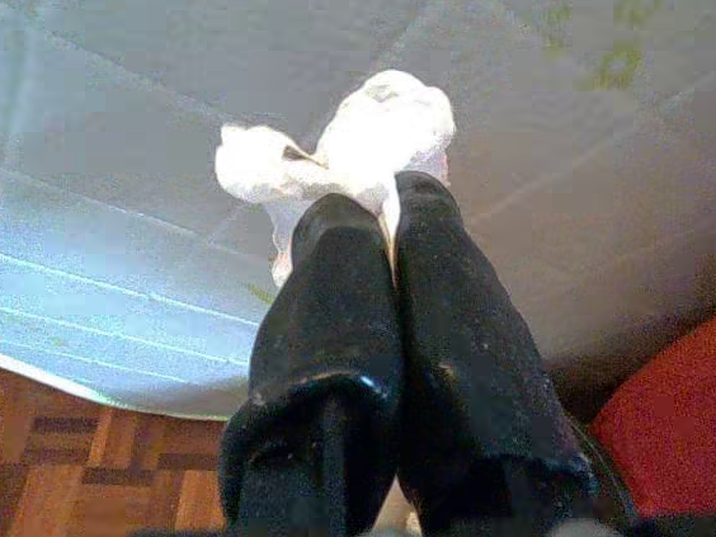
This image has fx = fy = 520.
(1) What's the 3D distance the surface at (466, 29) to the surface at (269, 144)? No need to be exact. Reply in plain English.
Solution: That's roughly 4 in.
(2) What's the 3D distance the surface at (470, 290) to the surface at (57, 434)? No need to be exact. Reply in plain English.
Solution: That's roughly 39 in.
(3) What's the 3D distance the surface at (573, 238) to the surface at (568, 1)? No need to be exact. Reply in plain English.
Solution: That's roughly 6 in.
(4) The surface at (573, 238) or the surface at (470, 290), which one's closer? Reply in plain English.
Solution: The surface at (470, 290) is in front.
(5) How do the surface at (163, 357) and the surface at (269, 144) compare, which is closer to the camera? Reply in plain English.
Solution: I'd say the surface at (269, 144).
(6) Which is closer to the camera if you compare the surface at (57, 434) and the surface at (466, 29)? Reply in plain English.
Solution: The surface at (466, 29).
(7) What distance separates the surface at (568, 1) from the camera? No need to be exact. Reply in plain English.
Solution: Maybe 6 in.
